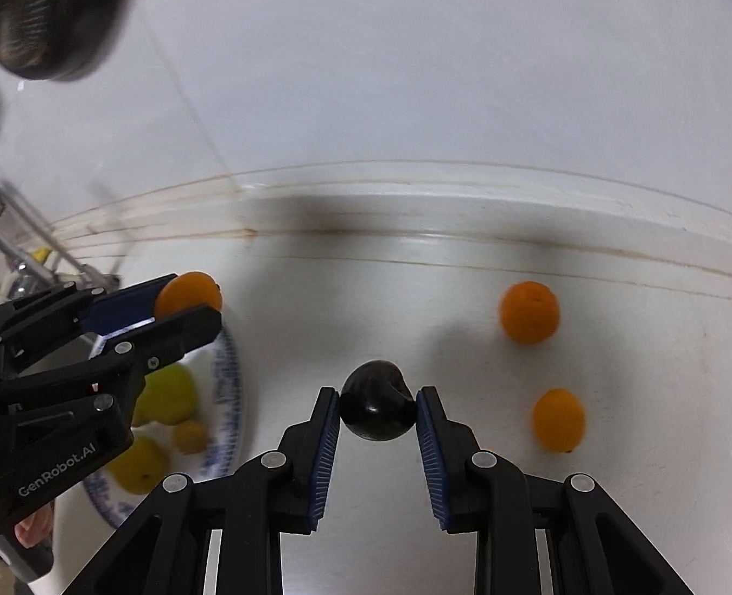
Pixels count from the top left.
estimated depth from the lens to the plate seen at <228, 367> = 22 centimetres
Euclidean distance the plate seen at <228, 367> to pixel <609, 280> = 30 centimetres
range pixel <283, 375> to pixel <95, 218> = 39 centimetres
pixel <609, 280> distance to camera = 21 centimetres
